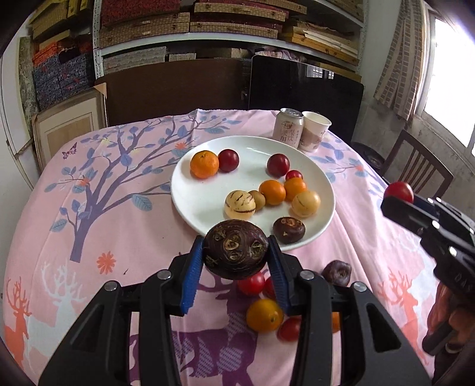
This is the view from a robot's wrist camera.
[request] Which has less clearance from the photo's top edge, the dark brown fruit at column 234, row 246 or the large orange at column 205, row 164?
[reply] The large orange
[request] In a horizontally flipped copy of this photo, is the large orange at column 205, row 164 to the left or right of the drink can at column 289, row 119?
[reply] Right
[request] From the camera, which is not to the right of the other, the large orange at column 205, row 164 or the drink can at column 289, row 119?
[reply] The large orange
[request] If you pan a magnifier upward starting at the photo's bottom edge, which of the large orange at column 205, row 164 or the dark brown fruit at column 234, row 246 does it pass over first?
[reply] The dark brown fruit
